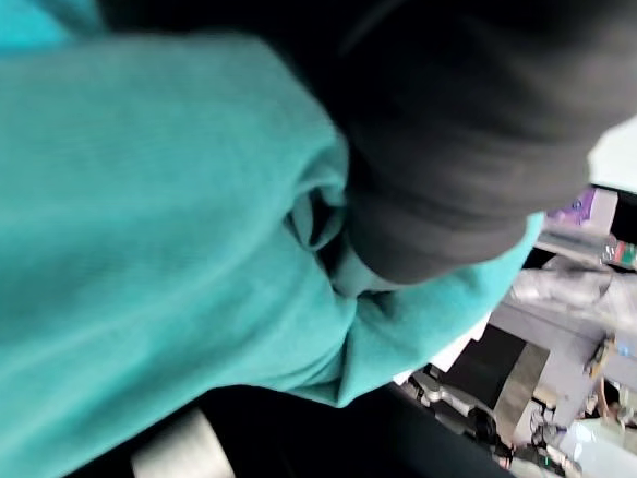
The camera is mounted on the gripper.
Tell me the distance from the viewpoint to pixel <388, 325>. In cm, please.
about 11.1 cm
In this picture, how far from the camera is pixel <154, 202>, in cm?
about 6.4 cm
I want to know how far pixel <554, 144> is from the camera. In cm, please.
about 7.1 cm
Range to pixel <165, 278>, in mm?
about 67 mm
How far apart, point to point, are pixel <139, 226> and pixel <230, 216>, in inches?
about 0.7 in
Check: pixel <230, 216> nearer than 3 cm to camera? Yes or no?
no
